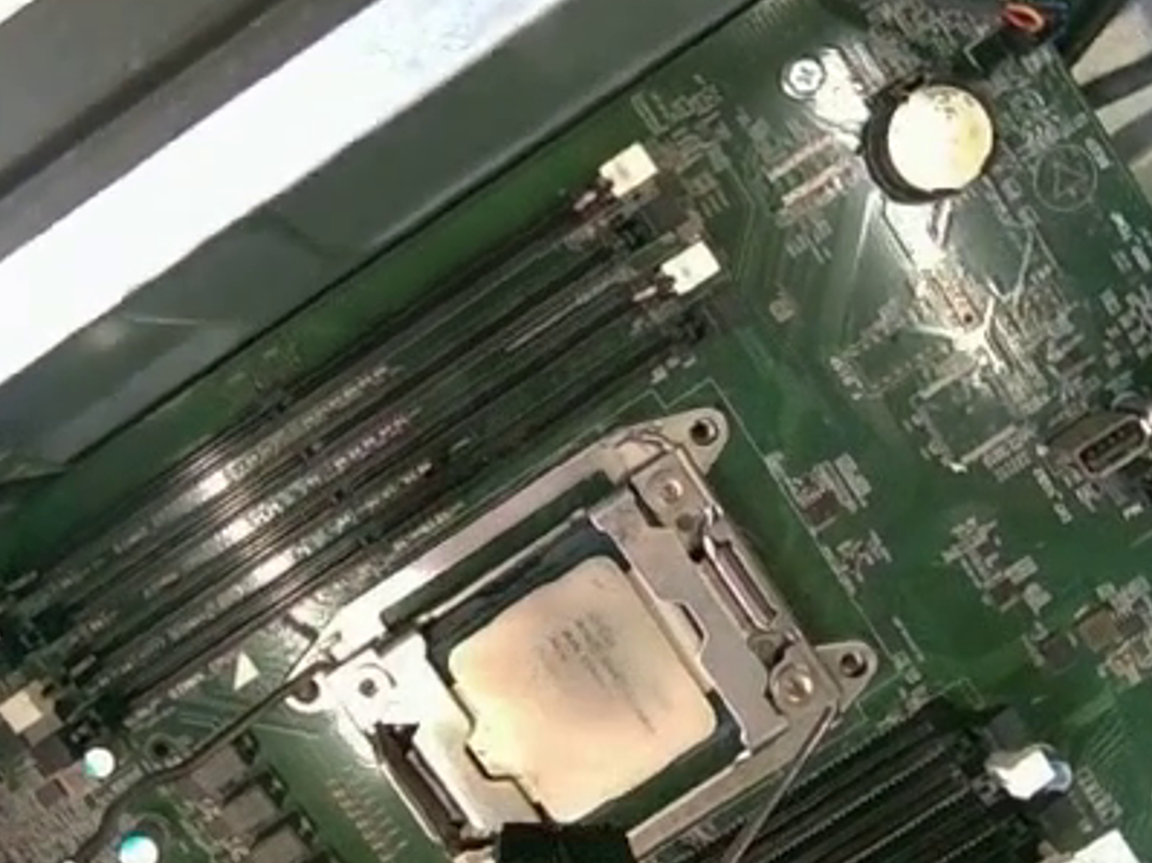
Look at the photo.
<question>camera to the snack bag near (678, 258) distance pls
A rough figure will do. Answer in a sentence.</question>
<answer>The camera can't see the snack bag from here.</answer>
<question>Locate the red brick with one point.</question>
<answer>I can't see the red brick here.</answer>
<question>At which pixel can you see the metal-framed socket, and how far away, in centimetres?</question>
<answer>(699, 542), 23 centimetres</answer>
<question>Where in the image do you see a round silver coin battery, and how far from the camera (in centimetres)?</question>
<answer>(927, 137), 22 centimetres</answer>
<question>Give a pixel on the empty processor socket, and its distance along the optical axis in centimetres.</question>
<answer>This photo doesn't show any empty processor socket.</answer>
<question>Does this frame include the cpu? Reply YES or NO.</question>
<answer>YES.</answer>
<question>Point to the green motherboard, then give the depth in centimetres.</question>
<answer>(1017, 348), 23 centimetres</answer>
